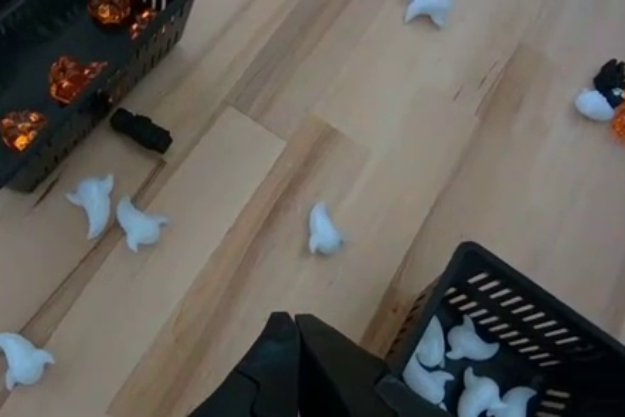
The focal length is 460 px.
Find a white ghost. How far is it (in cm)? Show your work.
Position in the image: (88, 197)
Endpoints: (85, 179), (108, 223)
Size in pixels = √((108 − 85)² + (223 − 179)²) = 50 px
Physical size ≈ 2.6 cm
Depth = focal length × physical size / size in pixels = 460 × 2.6 / 50 = 23.9 cm
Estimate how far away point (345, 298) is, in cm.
25.4
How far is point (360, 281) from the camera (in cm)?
25.7
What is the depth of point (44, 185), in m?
0.242
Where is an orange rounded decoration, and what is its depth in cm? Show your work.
Position in the image: (23, 125)
Endpoints: (5, 143), (33, 111)
Size in pixels = √((33 − 5)² + (143 − 111)²) = 43 px
Physical size ≈ 2.2 cm
Depth = focal length × physical size / size in pixels = 460 × 2.2 / 43 = 23.5 cm
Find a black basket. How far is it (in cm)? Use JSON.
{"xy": [13, 36], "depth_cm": 25.5}
